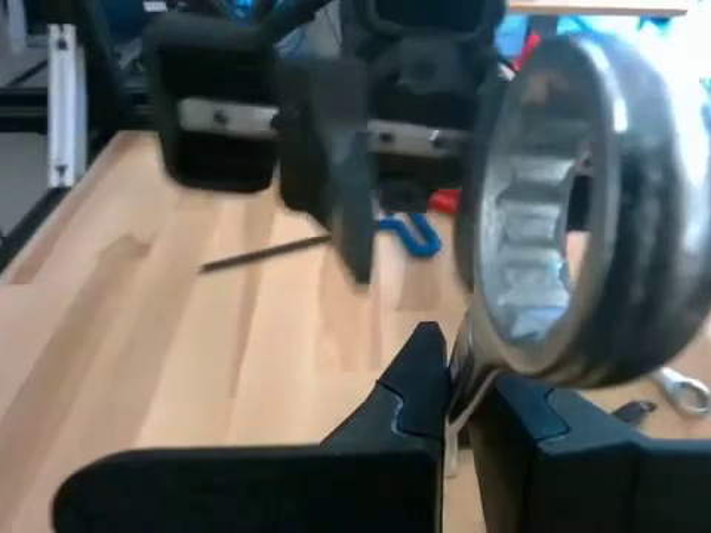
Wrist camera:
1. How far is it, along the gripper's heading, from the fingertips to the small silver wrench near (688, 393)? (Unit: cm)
Approximately 15.0 cm.
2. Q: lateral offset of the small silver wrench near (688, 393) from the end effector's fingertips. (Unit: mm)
Best guess: 151 mm right.
